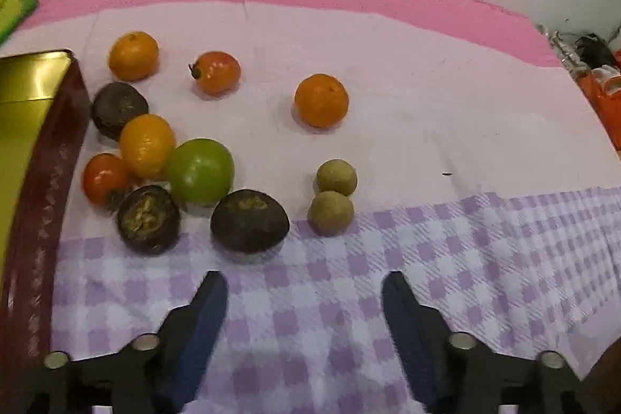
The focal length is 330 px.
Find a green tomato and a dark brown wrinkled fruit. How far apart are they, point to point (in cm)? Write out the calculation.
Green tomato: at (200, 166), depth ≈ 16.0 cm
Dark brown wrinkled fruit: at (248, 222), depth ≈ 16.0 cm
Difference in the image plane ≈ 3.7 cm
Depth difference = 16.0 − 16.0 = 0.0 cm
Straight-line distance = √(difference in the image plane² + depth difference²) = √(3.7² + 0.0²) = 3.7 cm
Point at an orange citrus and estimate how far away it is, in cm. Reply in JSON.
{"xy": [147, 140], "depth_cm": 16.2}
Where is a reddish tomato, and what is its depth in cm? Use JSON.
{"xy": [106, 179], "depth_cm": 15.2}
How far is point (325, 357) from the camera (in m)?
0.157
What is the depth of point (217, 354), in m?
0.146
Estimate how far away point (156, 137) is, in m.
0.165
